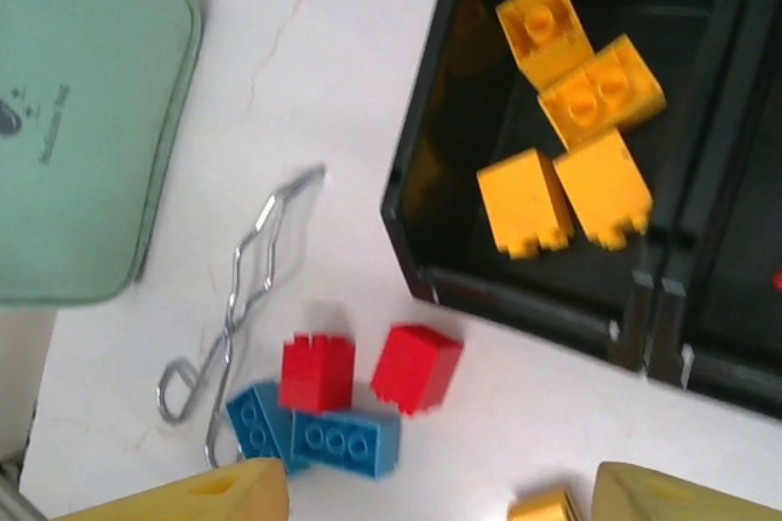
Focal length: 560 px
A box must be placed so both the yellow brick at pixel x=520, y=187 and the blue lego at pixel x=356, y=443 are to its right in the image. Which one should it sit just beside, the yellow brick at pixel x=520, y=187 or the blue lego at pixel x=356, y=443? the blue lego
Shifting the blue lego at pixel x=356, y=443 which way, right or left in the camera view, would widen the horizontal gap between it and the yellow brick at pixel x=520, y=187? left
